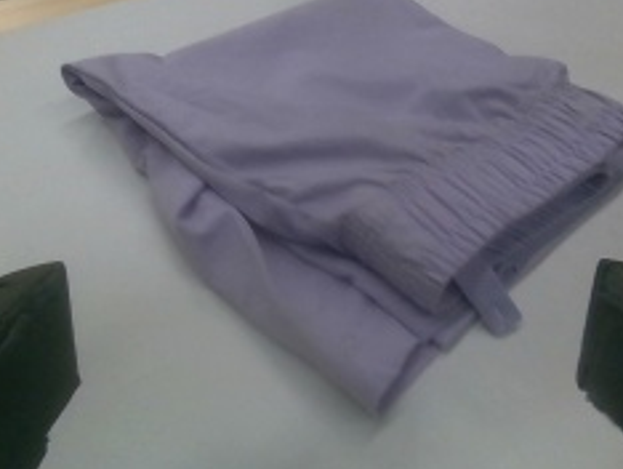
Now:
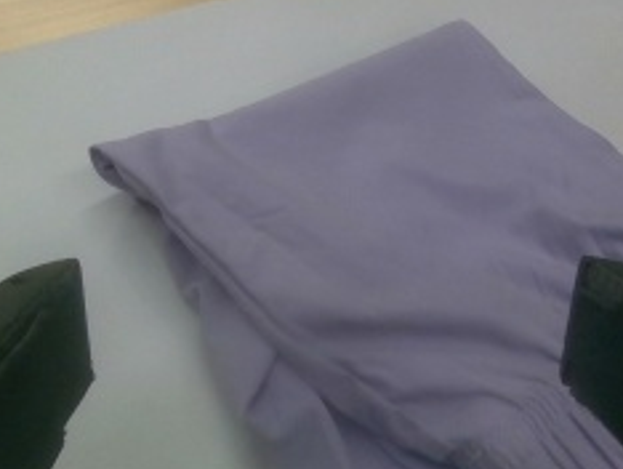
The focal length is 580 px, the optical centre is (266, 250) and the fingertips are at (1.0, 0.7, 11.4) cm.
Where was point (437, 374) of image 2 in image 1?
[326, 178]
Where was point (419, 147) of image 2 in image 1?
[337, 62]
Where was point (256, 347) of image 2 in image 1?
[187, 180]
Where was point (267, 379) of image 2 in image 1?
[196, 199]
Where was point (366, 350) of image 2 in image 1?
[273, 171]
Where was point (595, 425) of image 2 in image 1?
[448, 192]
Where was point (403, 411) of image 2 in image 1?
[299, 207]
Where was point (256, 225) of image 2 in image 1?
[191, 101]
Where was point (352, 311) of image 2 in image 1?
[261, 145]
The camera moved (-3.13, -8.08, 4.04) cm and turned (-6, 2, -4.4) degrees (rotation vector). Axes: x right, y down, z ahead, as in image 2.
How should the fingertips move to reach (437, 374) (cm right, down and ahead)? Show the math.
In image 1: (326, 178)
Lens distortion: small
Corrected for the turn = (326, 178) rotated by (6, -2, 4.4) degrees = (314, 120)
Shift in y = 120 - 374 = -254 px
Pixels from centre = 120 - 250 = -130 px
Depth = (focal length × move down - pixels from centre × move ahead) / shift = (580 × (-8.08) - (-130) × 4.04) / (-254) = (-4686.4 - (-525.2)) / (-254) = -4161.2 / (-254) = 16.4 cm
Right of the camera = (x - centre x) × depth / focal length = (437 - 266) × 16.4 / 580 = 4.8 cm
Down from the camera = (y - centre y) × depth / focal length = (374 - 250) × 16.4 / 580 = 3.5 cm
Offset = (right, down, depth) - fingertips = (4.8, 3.5, 16.4) - (1.0, 0.7, 11.4) = (3.8, 2.8, 5.0) cm
Would closing now pinch that exact spot? no
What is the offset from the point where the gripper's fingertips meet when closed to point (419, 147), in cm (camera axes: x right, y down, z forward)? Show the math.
In image 1: (337, 62)
Lens distortion: small
Corrected for the turn = (337, 62) rotated by (6, -2, 4.4) degrees = (336, -1)
Shift in y = -1 - 147 = -148 px
Pixels from centre = -1 - 250 = -251 px
Depth = (focal length × move down - pixels from centre × move ahead) / shift = (580 × (-8.08) - (-251) × 4.04) / (-148) = (-4686.4 - (-1014.04)) / (-148) = -3672.36 / (-148) = 24.8 cm
Right of the camera = (x - centre x) × depth / focal length = (419 - 266) × 24.8 / 580 = 6.5 cm
Down from the camera = (y - centre y) × depth / focal length = (147 - 250) × 24.8 / 580 = -4.4 cm
Offset = (right, down, depth) - fingertips = (6.5, -4.4, 24.8) - (1.0, 0.7, 11.4) = (5.5, -5.1, 13.4) cm
Would closing now pinch that exact spot? no
